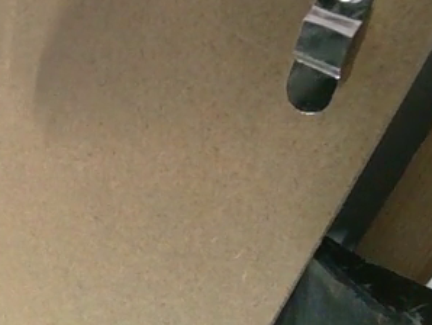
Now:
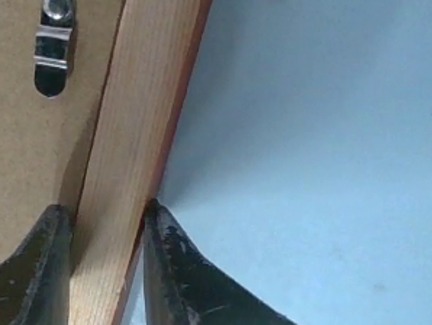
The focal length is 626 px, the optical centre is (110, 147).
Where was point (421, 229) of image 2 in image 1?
out of view
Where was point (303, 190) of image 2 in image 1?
out of view
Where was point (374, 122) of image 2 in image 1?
out of view
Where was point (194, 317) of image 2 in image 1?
on the gripper
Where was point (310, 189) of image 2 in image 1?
out of view
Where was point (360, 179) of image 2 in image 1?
out of view
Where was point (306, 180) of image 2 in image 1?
out of view
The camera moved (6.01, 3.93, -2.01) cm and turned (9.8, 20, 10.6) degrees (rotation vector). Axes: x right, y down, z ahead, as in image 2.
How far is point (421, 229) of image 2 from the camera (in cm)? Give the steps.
In image 1: out of view, so can't triangulate
Depth ≈ 13.6 cm
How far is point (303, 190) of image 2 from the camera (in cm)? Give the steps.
In image 1: out of view, so can't triangulate
Depth ≈ 14.1 cm
